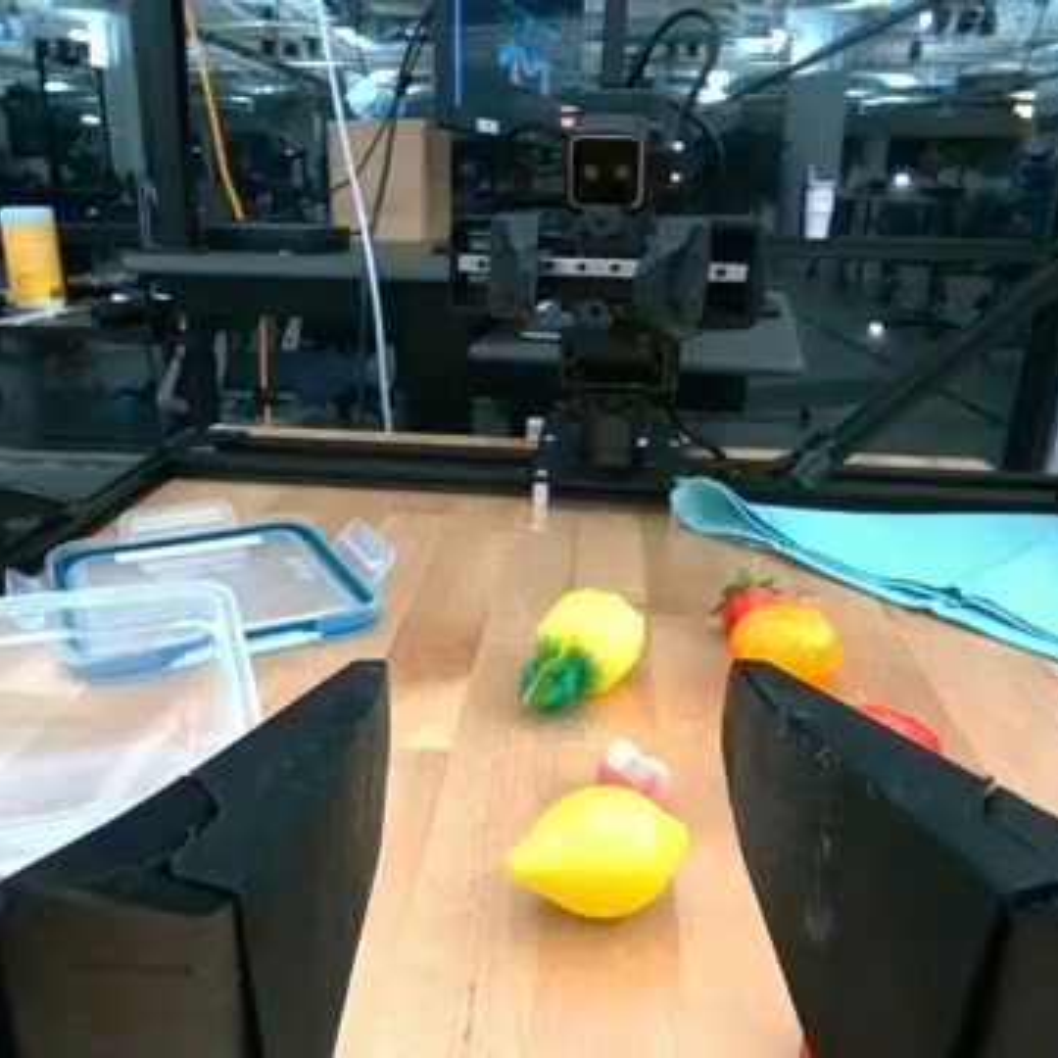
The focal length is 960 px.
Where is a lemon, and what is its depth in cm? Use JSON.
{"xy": [601, 853], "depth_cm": 31.4}
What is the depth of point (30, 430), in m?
3.702
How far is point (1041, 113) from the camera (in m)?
3.122
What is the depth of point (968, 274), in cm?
331.7
